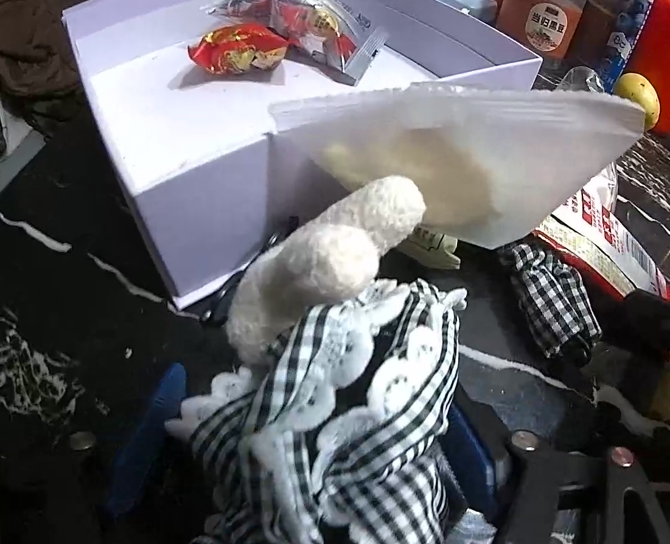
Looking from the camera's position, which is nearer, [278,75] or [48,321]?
[48,321]

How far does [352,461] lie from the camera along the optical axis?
6.7 cm

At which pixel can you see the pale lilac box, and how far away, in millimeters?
(191, 182), 91 millimeters

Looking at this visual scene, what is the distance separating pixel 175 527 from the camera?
89mm

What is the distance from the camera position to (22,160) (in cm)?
45.4

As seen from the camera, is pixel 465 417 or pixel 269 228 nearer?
pixel 465 417

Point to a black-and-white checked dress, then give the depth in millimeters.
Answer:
(338, 455), 67 millimeters

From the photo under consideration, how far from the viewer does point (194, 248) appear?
11.1 cm

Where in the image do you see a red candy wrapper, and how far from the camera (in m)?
(237, 51), 0.184 m

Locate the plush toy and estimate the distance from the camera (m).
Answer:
(331,254), 0.073 m

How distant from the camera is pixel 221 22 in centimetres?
24.2

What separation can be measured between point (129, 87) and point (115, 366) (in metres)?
0.187

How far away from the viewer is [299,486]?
6.1cm

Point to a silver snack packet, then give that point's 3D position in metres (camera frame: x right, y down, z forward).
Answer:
[301, 14], at (-0.017, -0.160, 0.193)

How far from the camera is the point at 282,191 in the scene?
11.8cm

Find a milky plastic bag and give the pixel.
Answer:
[484,151]

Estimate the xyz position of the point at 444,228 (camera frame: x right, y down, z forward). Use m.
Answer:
(0.035, -0.014, 0.116)

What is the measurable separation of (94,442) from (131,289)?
0.255 ft

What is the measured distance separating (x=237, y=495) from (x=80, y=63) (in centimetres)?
18.0

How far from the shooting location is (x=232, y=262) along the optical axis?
131mm

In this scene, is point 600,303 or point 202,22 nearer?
point 600,303

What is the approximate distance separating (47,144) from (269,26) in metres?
0.163

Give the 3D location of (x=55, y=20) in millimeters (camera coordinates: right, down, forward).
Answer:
(-482, -451, 406)
